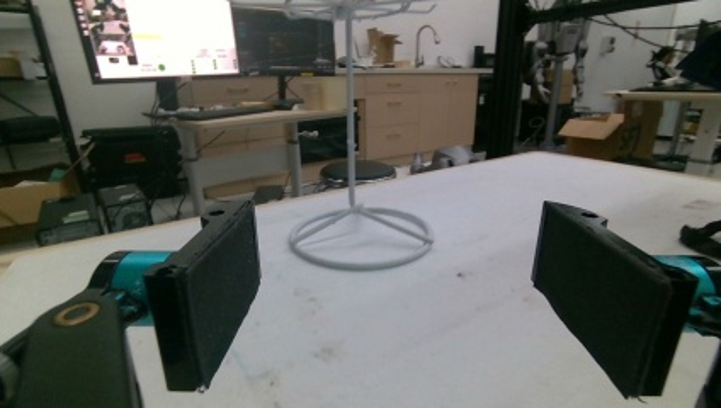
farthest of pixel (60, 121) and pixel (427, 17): Pixel (427, 17).
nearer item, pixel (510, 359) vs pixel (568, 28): Pixel (510, 359).
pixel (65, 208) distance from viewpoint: 1.3 meters.
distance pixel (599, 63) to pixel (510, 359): 5.6 meters.
